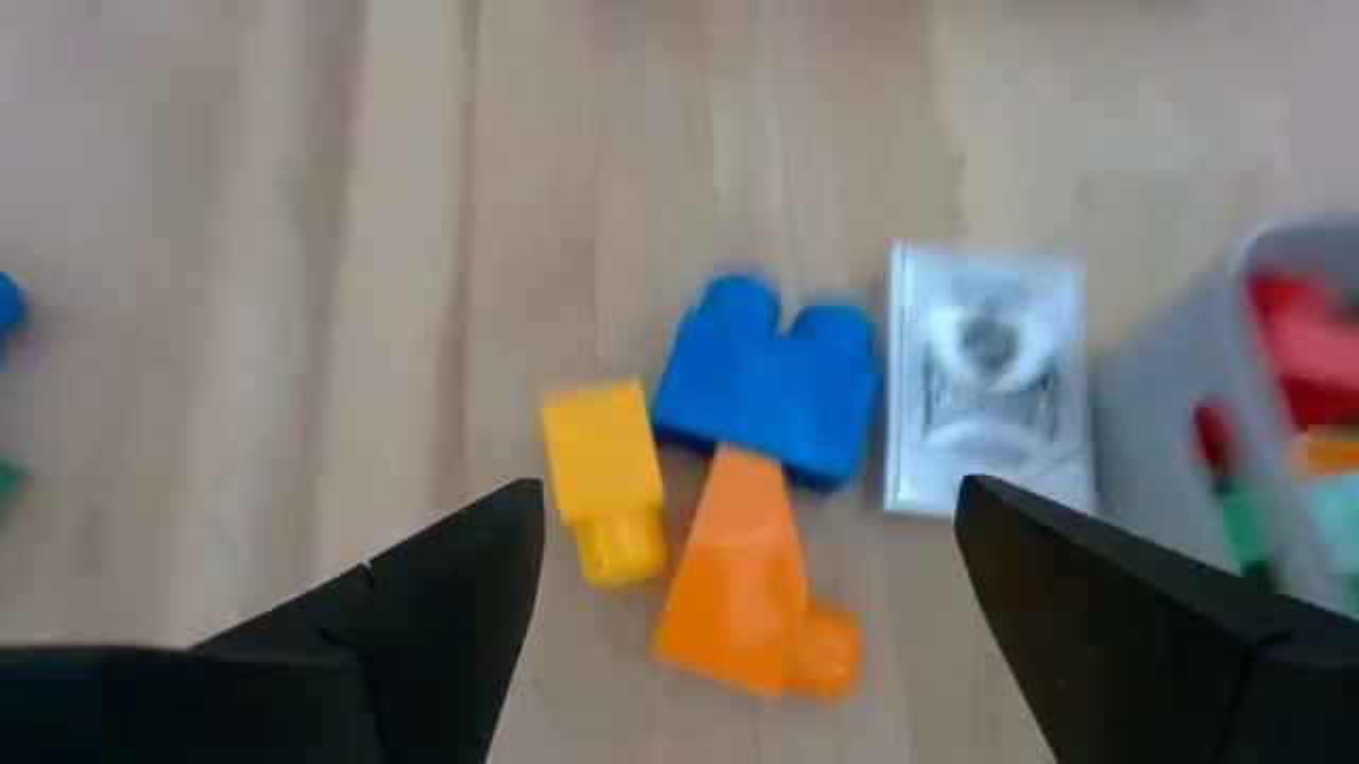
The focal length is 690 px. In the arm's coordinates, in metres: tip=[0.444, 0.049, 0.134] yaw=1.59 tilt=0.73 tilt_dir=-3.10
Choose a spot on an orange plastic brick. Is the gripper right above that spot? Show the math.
Orange plastic brick: pixel (748, 633)
Where the gripper would land: (726, 570)
Error right in the image ≈ 0.006 m
Error up in the image ≈ -0.016 m
Image right, in the arm's axes = (cos(yaw), sin(yaw)) = (cos(1.59), sin(1.59)) = (-0.019, 1.000)
Image up, in the arm's axes = (-sin(yaw), cos(yaw)) = (-1.000, -0.019)
Move = error right × image right + error up × image up = 0.006 × (-0.019, 1.000) + (-0.016) × (-1.000, -0.019) = (0.016, 0.006) m
Target = tip + move = (0.444, 0.049) + (0.016, 0.006) = (0.460, 0.055) m
Distance to move = √(0.016² + 0.006²) = 0.017 m
Lined up (within 0.02 m)? 0.017 < 0.02, so yes
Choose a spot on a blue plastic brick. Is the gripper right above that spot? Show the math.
Blue plastic brick: pixel (767, 391)
Where the gripper would land: (726, 570)
Error right in the image ≈ 0.013 m
Error up in the image ≈ 0.053 m
Image right, in the arm's axes = (cos(yaw), sin(yaw)) = (cos(1.59), sin(1.59)) = (-0.019, 1.000)
Image up, in the arm's axes = (-sin(yaw), cos(yaw)) = (-1.000, -0.019)
Move = error right × image right + error up × image up = 0.013 × (-0.019, 1.000) + 0.053 × (-1.000, -0.019) = (-0.053, 0.012) m
Target = tip + move = (0.444, 0.049) + (-0.053, 0.012) = (0.391, 0.061) m
Distance to move = √((-0.053)² + 0.012²) = 0.054 m
Lined up (within 0.02 m)? 0.054 ≥ 0.02, so no
